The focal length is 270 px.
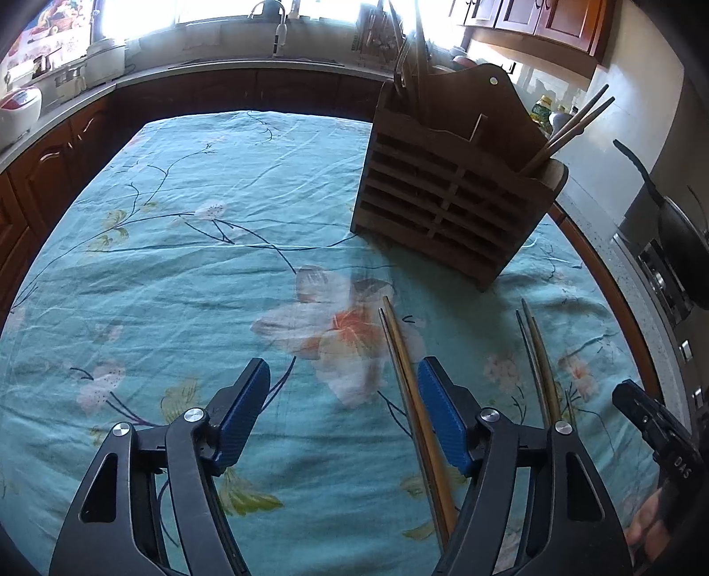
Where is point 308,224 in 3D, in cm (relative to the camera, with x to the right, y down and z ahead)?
(-2.9, -5.9, 24.0)

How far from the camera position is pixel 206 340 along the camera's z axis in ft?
0.51

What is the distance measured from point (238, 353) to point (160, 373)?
0.05 meters

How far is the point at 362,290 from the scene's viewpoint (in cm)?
20.4

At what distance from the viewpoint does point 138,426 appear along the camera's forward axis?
110 millimetres

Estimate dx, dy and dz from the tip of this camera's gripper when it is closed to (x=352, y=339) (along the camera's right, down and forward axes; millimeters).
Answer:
(7, -3, 47)

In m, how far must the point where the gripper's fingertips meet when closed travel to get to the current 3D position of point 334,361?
0.04

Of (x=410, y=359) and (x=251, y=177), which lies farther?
(x=251, y=177)

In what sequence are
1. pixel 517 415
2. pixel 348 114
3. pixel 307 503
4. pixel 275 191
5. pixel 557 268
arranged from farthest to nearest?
1. pixel 348 114
2. pixel 557 268
3. pixel 275 191
4. pixel 517 415
5. pixel 307 503

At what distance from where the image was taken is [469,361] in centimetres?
18.2

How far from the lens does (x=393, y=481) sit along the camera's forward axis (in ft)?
0.41

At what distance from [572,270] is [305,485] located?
43.5 centimetres

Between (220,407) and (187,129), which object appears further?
(187,129)

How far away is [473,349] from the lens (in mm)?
189

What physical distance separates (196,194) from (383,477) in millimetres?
291

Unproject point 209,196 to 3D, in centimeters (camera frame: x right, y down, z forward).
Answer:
(-13.3, -9.5, 24.2)

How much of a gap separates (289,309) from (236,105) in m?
1.18

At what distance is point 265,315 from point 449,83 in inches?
9.35

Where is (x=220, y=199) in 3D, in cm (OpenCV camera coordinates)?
(-12.0, -9.1, 24.3)

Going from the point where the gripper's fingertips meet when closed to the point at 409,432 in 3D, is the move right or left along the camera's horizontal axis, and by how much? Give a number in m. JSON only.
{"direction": "right", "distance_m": 0.041}

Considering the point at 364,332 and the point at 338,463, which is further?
the point at 364,332

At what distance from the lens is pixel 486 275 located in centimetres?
22.1

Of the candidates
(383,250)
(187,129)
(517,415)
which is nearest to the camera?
(517,415)

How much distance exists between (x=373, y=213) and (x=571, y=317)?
26.5cm

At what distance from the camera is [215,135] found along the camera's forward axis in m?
0.34

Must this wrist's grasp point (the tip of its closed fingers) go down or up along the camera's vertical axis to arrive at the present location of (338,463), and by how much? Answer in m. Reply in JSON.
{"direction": "down", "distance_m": 0.058}

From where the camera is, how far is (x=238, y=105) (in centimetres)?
92.7
